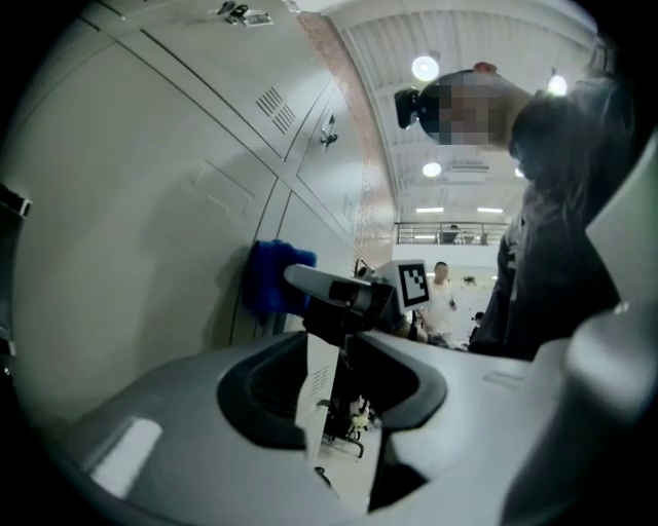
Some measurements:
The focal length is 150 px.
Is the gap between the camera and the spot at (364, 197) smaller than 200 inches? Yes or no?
yes
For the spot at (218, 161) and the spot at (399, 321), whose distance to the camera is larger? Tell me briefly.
Looks like the spot at (399, 321).
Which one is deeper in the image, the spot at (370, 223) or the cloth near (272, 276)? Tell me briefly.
My answer is the spot at (370, 223).
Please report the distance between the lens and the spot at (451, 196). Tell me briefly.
Looks like 152.7 inches.
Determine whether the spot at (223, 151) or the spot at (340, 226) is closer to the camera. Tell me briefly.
The spot at (223, 151), it seems.
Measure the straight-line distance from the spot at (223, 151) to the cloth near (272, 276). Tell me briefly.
It comes to 5.6 inches.
